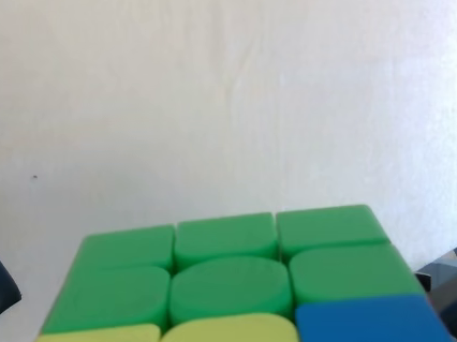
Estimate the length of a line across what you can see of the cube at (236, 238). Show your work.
True size ≈ 1.8 cm
Edge pixels: (175, 246), (275, 234)
Size in the image = √((275 - 175)² + (246 - 234)²) = 101 px
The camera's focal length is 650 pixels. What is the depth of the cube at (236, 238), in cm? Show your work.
Distance = focal length · true size / size in the image = 650 · 1.8 / 101 = 11.6 cm
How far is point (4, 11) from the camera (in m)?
0.31
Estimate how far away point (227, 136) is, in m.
0.41
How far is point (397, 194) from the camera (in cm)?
52.9
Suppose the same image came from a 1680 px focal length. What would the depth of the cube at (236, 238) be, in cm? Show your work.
Distance = focal length · true size / size in the image = 1680 · 1.8 / 101 = 29.9 cm
